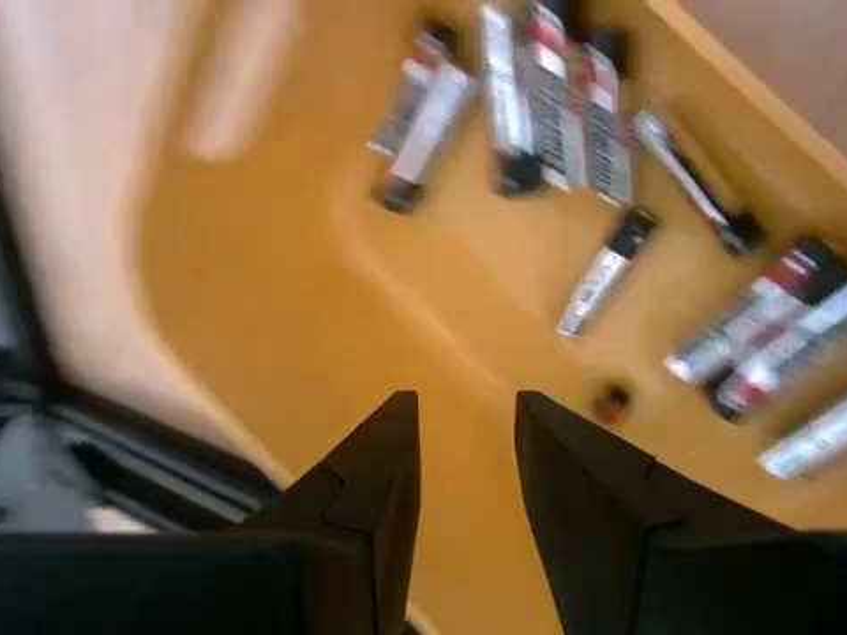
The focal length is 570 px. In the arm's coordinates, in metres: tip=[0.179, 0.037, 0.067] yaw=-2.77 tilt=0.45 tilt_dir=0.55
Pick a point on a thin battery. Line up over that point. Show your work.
Thin battery: at (611, 265)
Where the gripper would land: (566, 285)
Offset right in the image: about 0.014 m
Offset up in the image: about 0.011 m
Image right, in the arm's axes = (cos(yaw), sin(yaw)) = (cos(-2.77), sin(-2.77)) = (-0.932, -0.363)
Image up, in the arm's axes = (-sin(yaw), cos(yaw)) = (0.363, -0.932)
Move = offset right * image right + offset up * image up = 0.014 * (-0.932, -0.363) + 0.011 * (0.363, -0.932) = (-0.009, -0.015) m
Goal = tip + move = (0.179, 0.037) + (-0.009, -0.015) = (0.170, 0.022) m
Length of the move = sqrt((-0.009)^2 + (-0.015)^2) = 0.017 m
Lined up before moving (within 0.02 m)? 0.017 < 0.02, so yes
